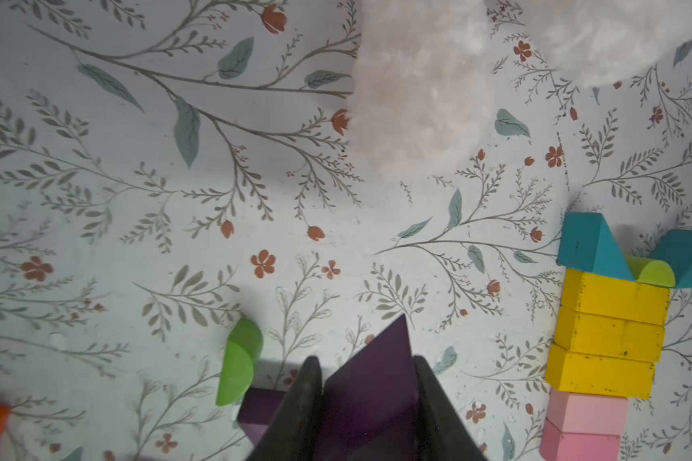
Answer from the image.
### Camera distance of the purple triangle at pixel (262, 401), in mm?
The camera is 175 millimetres from the purple triangle at pixel (262, 401).

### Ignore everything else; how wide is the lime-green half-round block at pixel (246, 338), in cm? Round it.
The lime-green half-round block at pixel (246, 338): about 2 centimetres.

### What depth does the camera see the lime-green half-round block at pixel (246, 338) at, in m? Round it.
It's about 0.17 metres away.

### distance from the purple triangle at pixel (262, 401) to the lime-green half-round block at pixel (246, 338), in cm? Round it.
About 4 centimetres, straight-line.

